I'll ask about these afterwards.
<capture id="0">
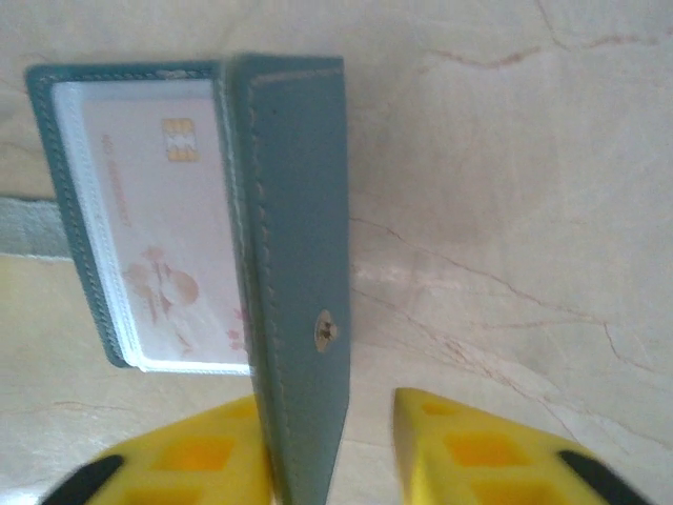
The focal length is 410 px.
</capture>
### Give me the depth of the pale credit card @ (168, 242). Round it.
Approx. 5 in.

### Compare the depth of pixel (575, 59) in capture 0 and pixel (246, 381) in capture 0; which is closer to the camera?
Pixel (575, 59) in capture 0.

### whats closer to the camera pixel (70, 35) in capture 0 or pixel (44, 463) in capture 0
Pixel (70, 35) in capture 0.

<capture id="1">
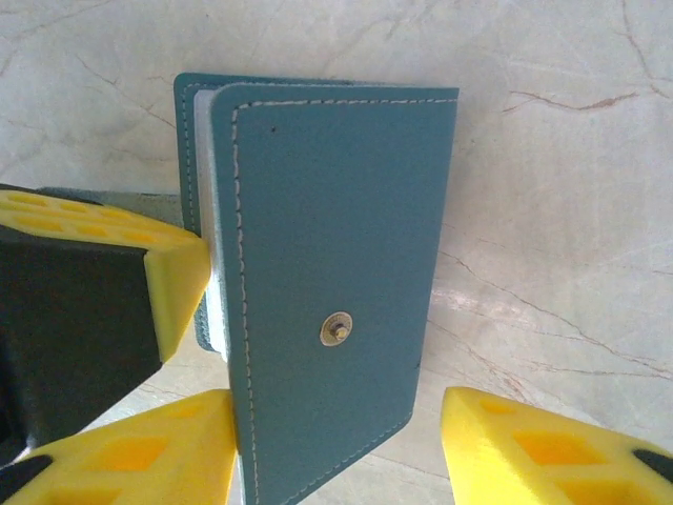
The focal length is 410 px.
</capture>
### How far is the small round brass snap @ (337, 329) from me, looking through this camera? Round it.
Approx. 4 in.

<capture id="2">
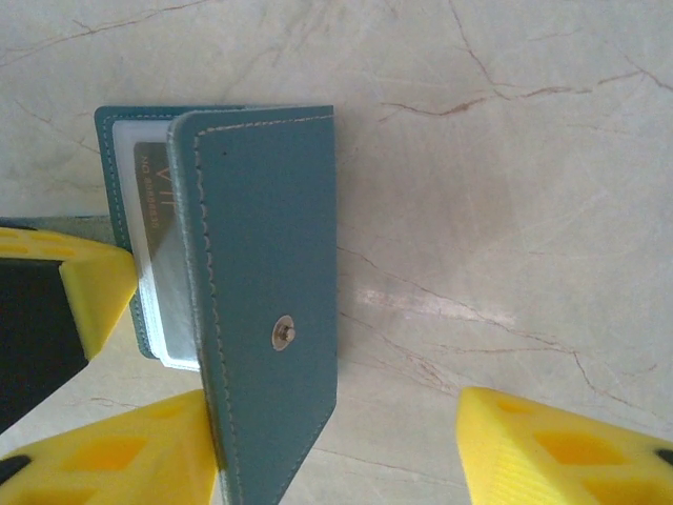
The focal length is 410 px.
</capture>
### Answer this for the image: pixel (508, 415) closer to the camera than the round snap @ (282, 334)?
Yes.

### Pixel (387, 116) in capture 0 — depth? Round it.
Approx. 5 in.

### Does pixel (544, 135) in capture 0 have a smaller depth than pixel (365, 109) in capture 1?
No.

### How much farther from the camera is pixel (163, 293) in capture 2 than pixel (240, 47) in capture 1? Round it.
1 in.

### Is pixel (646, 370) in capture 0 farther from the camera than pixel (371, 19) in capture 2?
Yes.

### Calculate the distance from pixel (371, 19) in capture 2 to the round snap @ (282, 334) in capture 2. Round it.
Approx. 4 in.

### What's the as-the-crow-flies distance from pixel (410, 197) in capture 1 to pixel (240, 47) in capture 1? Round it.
Approx. 3 in.

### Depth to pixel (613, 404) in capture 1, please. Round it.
Approx. 5 in.

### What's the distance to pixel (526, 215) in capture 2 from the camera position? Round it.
Approx. 5 in.

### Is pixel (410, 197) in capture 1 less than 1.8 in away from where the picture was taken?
No.

